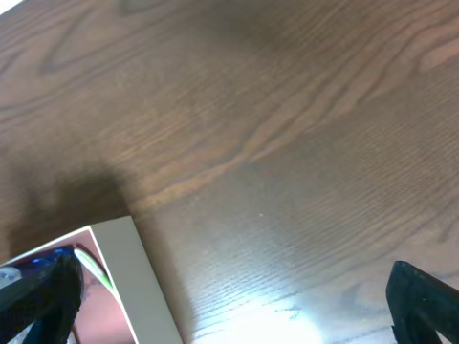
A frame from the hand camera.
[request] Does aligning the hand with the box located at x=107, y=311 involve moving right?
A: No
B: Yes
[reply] A
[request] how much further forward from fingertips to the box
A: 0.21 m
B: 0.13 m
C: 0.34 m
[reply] A
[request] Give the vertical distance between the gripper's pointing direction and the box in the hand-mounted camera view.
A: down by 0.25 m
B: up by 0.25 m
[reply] A
